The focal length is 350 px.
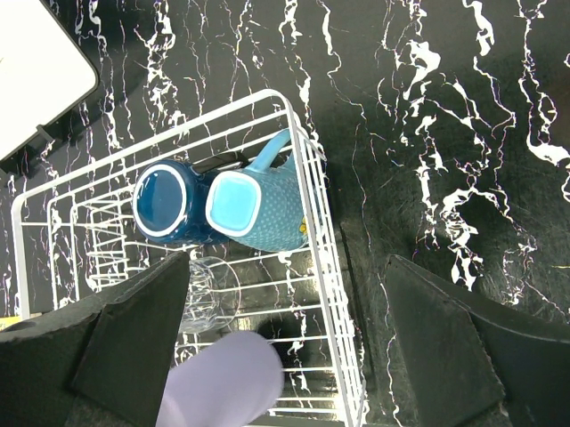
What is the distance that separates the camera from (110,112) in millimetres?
534

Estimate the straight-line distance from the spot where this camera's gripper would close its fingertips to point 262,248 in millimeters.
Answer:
166

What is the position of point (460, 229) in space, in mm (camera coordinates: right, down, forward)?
(157, 11, 315)

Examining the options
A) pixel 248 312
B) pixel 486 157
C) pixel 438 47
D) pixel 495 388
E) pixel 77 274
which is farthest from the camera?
pixel 77 274

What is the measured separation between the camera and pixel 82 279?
1.816ft

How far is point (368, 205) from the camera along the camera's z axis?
0.354 meters

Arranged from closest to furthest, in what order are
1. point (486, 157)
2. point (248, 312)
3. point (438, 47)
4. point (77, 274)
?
1. point (486, 157)
2. point (438, 47)
3. point (248, 312)
4. point (77, 274)

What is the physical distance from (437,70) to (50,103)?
1.823 feet

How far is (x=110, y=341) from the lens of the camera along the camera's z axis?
8.4 centimetres

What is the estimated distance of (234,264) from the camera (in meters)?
0.423

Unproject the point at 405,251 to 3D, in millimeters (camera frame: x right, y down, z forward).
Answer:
(113, 33, 336)

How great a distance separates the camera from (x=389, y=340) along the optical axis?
0.340 metres

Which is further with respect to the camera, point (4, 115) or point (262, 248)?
point (4, 115)

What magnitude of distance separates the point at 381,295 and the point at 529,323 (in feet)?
0.910

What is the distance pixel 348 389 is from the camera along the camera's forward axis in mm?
270

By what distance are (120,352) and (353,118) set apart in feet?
1.071

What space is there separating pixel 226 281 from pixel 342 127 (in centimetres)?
22.7

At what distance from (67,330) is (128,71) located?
1.793ft

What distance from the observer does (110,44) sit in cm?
54.1

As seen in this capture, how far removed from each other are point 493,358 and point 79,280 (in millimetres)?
620

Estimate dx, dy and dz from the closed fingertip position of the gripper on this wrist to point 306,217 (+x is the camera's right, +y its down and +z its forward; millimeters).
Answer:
(16, -19, 122)

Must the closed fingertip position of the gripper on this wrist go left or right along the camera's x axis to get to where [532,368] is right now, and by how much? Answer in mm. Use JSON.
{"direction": "right", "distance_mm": 44}

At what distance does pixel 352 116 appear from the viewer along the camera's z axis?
364 mm

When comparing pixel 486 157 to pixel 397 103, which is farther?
pixel 397 103

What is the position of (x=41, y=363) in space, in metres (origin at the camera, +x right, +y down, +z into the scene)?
(-0.043, 0.026, 0.060)

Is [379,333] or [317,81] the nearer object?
[379,333]

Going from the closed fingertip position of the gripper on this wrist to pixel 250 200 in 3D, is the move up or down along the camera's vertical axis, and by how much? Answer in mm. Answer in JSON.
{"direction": "up", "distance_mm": 32}
